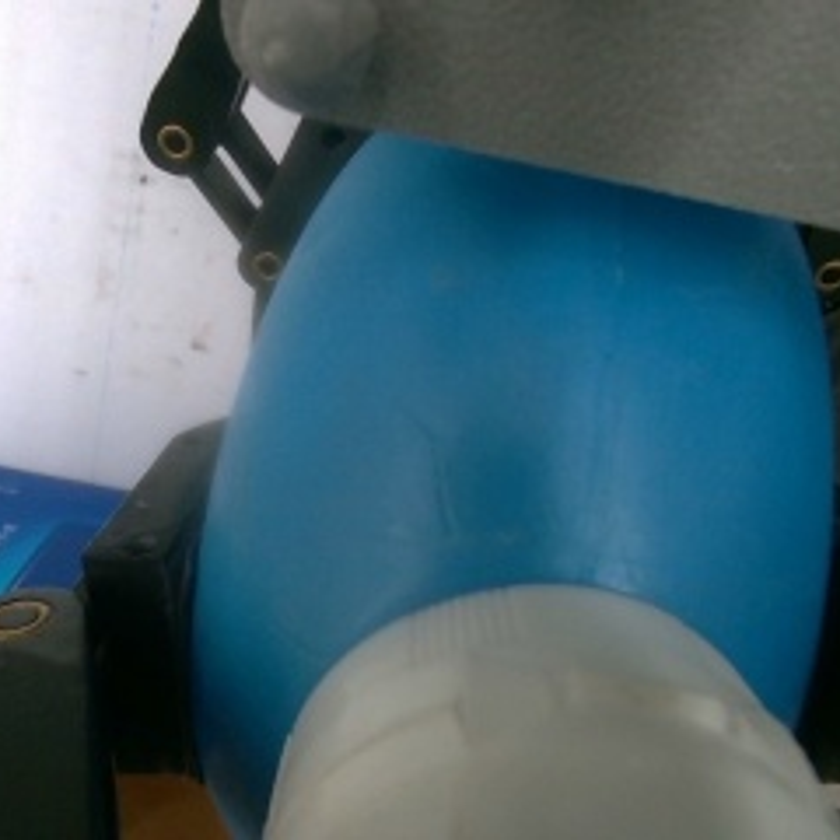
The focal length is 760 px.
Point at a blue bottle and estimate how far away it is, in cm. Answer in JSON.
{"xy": [533, 407], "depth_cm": 6.8}
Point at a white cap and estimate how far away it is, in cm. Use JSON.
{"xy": [533, 712], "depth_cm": 5.1}
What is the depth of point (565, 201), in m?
0.072
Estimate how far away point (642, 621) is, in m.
0.060
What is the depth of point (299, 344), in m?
0.076
